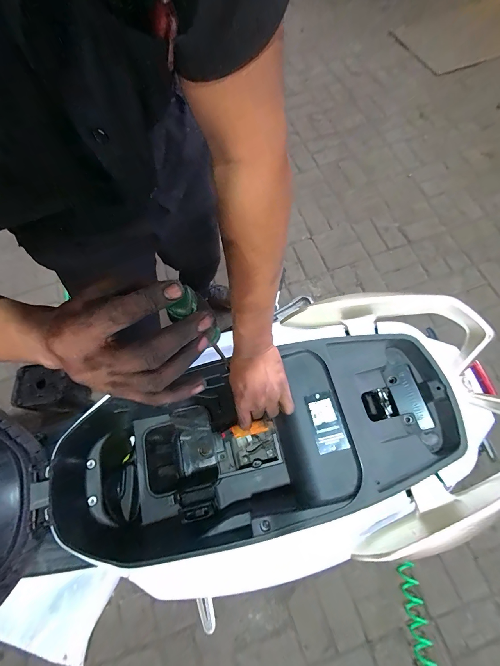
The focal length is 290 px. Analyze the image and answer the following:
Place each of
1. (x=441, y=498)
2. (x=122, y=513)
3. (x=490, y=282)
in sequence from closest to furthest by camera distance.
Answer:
1. (x=441, y=498)
2. (x=122, y=513)
3. (x=490, y=282)

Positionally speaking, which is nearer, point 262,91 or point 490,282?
point 262,91

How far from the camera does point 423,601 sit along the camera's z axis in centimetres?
90.0

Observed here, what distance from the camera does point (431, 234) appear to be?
1436mm

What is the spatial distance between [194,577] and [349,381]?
0.407 metres

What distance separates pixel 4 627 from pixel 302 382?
1.248 m

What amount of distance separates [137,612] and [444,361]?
47.87 inches

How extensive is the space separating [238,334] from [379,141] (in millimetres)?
1812

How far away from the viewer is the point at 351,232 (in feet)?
4.846

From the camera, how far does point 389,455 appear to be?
0.399 meters

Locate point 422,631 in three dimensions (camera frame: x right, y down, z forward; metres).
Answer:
(0.535, 0.926, 0.909)

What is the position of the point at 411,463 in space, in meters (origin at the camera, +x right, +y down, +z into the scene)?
(0.216, 0.175, 0.392)

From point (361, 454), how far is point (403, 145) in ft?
6.178

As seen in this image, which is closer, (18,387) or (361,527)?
(361,527)

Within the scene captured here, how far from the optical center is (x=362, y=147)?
1.643 m

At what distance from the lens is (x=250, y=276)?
0.336 meters

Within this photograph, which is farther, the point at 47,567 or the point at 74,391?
the point at 74,391

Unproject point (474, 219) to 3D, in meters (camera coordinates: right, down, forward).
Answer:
(1.072, -0.541, 1.398)

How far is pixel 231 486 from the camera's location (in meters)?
0.566

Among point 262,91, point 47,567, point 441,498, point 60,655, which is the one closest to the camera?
point 262,91

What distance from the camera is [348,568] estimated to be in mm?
976

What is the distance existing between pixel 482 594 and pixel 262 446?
0.964m

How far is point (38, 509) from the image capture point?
1.982 feet
